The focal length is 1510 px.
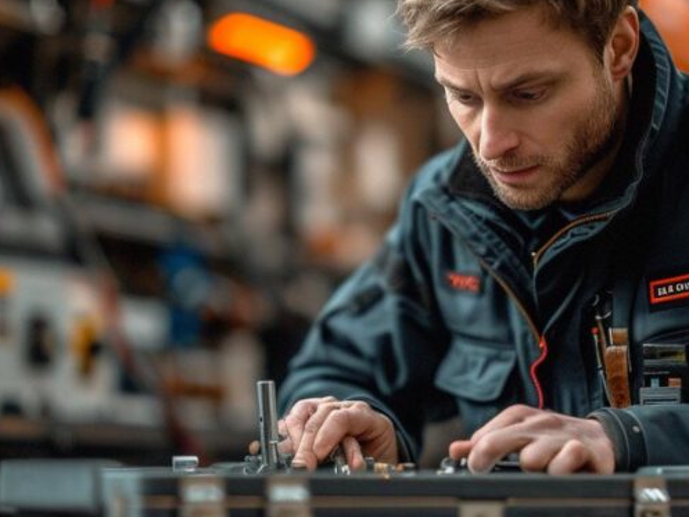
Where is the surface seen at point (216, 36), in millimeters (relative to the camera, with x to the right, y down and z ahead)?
(-460, -802, 5489)

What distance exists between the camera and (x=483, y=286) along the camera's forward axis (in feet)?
7.83

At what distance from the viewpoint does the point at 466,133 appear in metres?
2.17

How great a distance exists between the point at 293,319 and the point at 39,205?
175 centimetres

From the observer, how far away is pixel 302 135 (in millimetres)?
6863

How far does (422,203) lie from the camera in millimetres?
2418

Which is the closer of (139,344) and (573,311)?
(573,311)

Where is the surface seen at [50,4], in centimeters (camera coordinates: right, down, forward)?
(-92, -80, 478)

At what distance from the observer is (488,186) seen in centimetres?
228

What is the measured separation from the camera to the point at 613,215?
2065 millimetres

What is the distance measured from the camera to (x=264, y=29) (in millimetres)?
5588

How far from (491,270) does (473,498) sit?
2.51 ft

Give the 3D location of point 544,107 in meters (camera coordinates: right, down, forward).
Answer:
(0.27, -0.21, 2.07)

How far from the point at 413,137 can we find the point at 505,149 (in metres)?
5.34

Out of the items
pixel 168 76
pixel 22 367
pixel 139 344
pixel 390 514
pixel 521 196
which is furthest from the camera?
pixel 168 76

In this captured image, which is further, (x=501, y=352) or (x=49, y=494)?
(x=501, y=352)

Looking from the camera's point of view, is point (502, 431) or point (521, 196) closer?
point (502, 431)

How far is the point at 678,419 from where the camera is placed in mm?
1764

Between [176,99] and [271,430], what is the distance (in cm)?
486

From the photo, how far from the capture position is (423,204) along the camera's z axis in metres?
2.40

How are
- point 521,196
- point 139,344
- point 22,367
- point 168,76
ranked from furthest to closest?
point 168,76 → point 139,344 → point 22,367 → point 521,196

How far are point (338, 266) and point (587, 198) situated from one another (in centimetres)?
457

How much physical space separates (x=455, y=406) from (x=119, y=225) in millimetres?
3408
